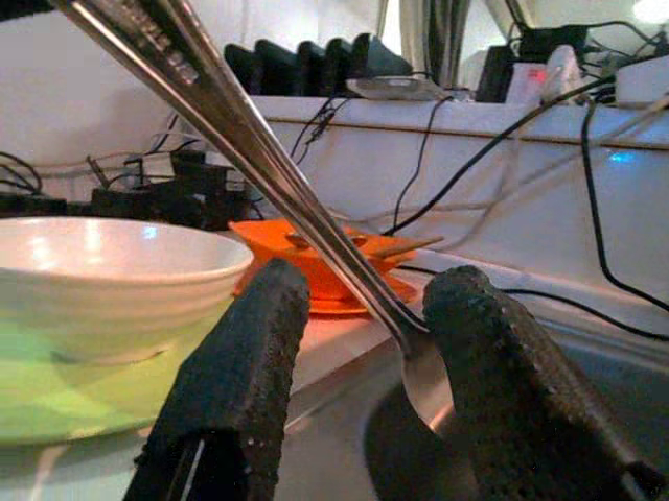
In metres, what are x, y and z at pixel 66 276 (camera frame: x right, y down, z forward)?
(-0.118, 0.013, 0.185)

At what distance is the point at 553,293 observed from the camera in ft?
1.66

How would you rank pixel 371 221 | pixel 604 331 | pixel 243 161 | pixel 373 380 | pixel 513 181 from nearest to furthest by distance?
1. pixel 243 161
2. pixel 373 380
3. pixel 604 331
4. pixel 513 181
5. pixel 371 221

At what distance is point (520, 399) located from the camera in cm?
6.6

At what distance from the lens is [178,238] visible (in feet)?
1.09

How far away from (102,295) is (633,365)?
1.509ft

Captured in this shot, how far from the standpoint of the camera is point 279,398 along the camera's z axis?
0.232 feet

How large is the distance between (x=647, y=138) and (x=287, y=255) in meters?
0.39

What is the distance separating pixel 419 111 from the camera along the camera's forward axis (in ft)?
1.88

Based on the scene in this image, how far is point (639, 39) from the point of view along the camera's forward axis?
0.49 m

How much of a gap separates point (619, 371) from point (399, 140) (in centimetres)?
38.3

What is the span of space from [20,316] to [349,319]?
0.27m

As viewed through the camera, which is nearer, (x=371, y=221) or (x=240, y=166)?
(x=240, y=166)

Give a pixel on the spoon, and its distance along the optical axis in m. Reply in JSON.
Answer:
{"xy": [313, 223], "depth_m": 0.099}

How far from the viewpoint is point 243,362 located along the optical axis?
0.215ft

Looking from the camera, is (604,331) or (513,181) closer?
(604,331)

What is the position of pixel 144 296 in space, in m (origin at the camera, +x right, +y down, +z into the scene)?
(-0.093, 0.024, 0.206)

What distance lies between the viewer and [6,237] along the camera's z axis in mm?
265
